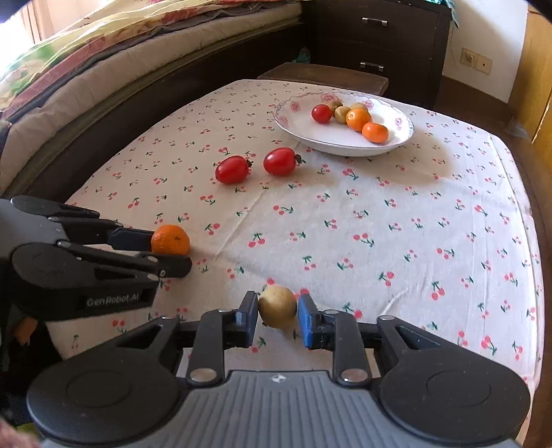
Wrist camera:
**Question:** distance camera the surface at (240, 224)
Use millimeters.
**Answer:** 237

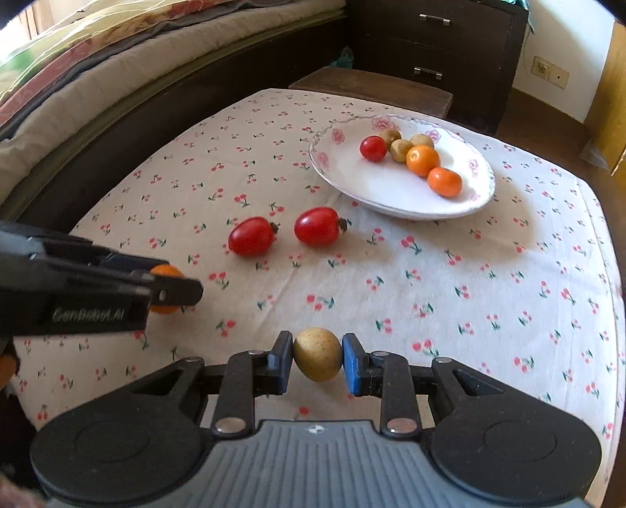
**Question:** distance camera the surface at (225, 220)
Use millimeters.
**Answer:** 253

